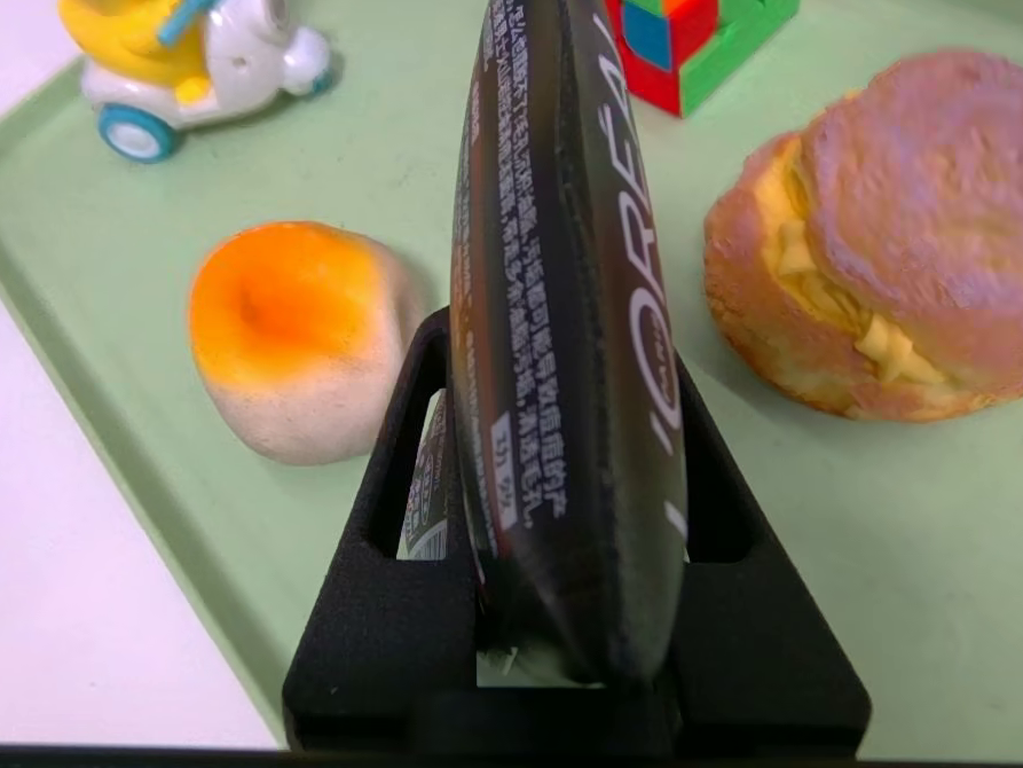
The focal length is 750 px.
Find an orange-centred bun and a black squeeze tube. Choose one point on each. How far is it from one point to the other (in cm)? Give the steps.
Orange-centred bun: at (305, 302), depth ≈ 18.1 cm
Black squeeze tube: at (565, 382), depth ≈ 6.3 cm
Difference across the image ≈ 5.0 cm
Depth difference = 18.1 - 6.3 = 11.8 cm
Straight-line distance = √(difference across the image² + depth difference²) = √(5.0² + 11.8²) = 12.8 cm
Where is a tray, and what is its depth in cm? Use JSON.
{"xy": [988, 531], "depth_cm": 15.2}
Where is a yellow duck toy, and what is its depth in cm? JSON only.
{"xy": [122, 4], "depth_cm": 22.8}
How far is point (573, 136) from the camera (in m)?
0.070
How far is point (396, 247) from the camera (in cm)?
22.8
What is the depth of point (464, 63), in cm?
25.9
